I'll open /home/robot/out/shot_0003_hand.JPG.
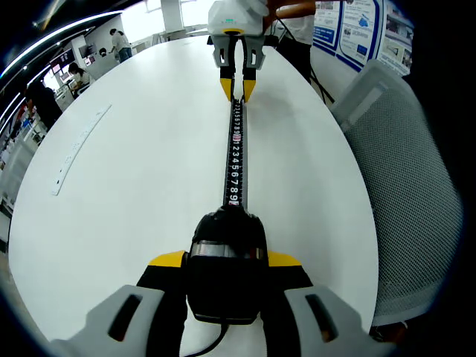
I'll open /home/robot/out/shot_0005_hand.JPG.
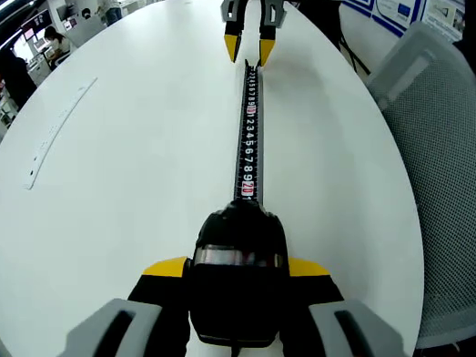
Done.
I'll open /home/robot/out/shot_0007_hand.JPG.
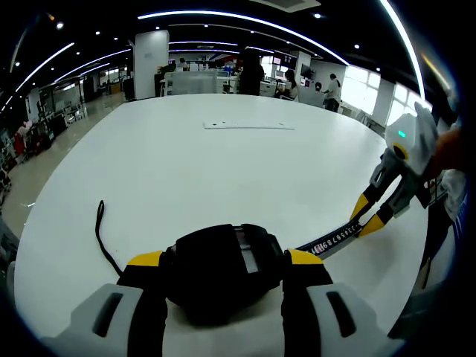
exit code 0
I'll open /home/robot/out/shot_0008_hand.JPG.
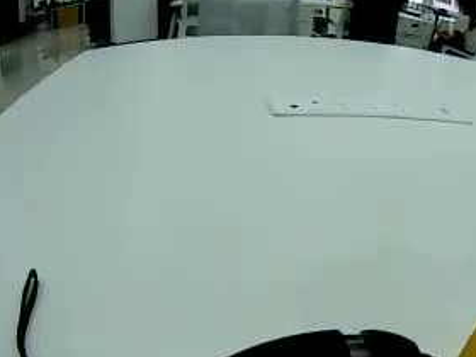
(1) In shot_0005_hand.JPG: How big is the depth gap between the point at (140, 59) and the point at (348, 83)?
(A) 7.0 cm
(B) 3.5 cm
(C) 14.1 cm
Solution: A
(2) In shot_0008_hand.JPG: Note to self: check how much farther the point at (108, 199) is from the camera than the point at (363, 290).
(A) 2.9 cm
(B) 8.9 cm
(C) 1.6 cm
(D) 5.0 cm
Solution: B
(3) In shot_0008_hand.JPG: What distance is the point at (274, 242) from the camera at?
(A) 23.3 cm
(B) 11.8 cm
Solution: A
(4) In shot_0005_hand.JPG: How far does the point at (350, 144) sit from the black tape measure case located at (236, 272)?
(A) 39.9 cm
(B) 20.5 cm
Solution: B
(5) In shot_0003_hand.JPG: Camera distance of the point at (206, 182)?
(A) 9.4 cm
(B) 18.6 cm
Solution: B
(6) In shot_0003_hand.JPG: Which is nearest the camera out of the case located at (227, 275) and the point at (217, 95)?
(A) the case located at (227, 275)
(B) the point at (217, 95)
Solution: A
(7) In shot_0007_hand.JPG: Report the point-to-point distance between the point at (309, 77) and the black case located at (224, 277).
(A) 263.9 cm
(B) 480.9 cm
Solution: B
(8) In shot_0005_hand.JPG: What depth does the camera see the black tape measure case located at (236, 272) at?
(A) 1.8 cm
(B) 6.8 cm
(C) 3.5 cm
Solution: B
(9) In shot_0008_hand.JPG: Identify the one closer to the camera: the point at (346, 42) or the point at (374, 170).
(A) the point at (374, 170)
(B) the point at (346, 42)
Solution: A
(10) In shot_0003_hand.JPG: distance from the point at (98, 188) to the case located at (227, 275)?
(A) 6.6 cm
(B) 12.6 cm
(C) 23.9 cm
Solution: C
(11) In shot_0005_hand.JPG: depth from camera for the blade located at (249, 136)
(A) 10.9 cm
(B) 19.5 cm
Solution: B
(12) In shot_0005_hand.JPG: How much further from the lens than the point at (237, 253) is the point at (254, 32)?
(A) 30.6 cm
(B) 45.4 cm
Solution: A
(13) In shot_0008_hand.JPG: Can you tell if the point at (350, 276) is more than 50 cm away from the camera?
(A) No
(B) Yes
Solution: A
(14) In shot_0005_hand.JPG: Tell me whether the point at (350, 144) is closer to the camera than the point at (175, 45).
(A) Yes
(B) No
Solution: A
